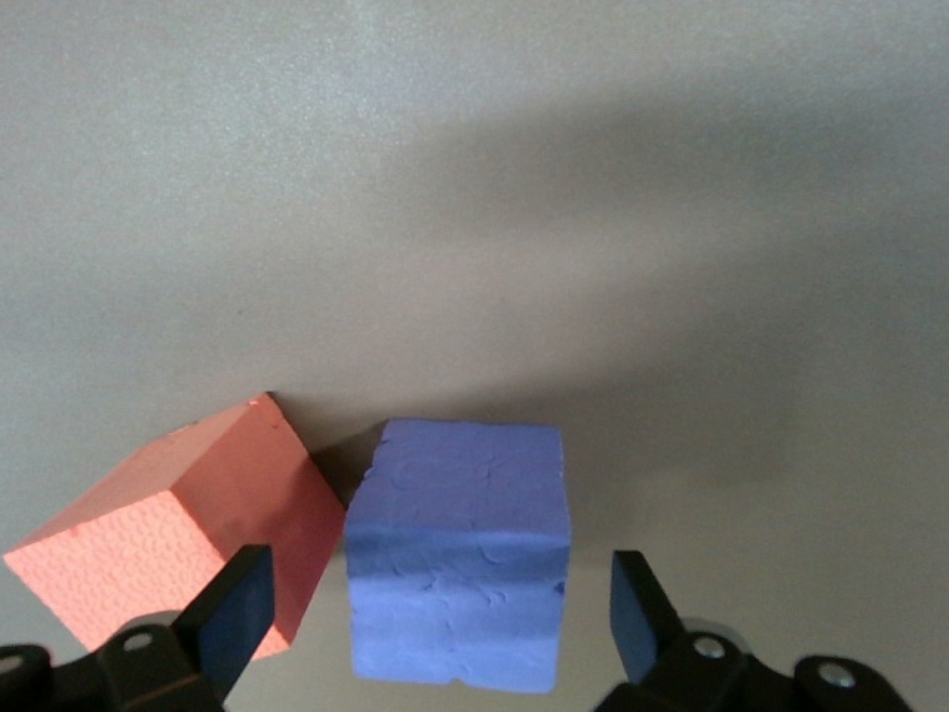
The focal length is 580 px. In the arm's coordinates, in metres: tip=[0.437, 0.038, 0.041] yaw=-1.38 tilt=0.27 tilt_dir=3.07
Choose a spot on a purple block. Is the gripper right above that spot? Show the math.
Purple block: pixel (461, 552)
Spot straight below the gripper: (443, 579)
Error right in the image ≈ 0.007 m
Error up in the image ≈ 0.015 m
Image right, in the arm's axes = (cos(yaw), sin(yaw)) = (cos(-1.38), sin(-1.38)) = (0.190, -0.982)
Image up, in the arm's axes = (-sin(yaw), cos(yaw)) = (0.982, 0.190)
Move = error right × image right + error up × image up = 0.007 × (0.190, -0.982) + 0.015 × (0.982, 0.190) = (0.016, -0.004) m
New position = tip + move = (0.437, 0.038) + (0.016, -0.004) = (0.453, 0.034) m
Length of the move = √(0.016² + (-0.004)²) = 0.016 m
Lined up (within 0.02 m)? 0.016 < 0.02, so yes
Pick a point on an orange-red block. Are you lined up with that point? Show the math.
Orange-red block: pixel (186, 542)
Spot straight below the gripper: (443, 579)
Error right in the image ≈ -0.065 m
Error up in the image ≈ 0.020 m
Image right, in the arm's axes = (cos(yaw), sin(yaw)) = (cos(-1.38), sin(-1.38)) = (0.190, -0.982)
Image up, in the arm's axes = (-sin(yaw), cos(yaw)) = (0.982, 0.190)
Move = error right × image right + error up × image up = -0.065 × (0.190, -0.982) + 0.020 × (0.982, 0.190) = (0.007, 0.068) m
New position = tip + move = (0.437, 0.038) + (0.007, 0.068) = (0.444, 0.106) m
Length of the move = √(0.007² + 0.068²) = 0.068 m
Lined up (within 0.02 m)? 0.068 ≥ 0.02, so no
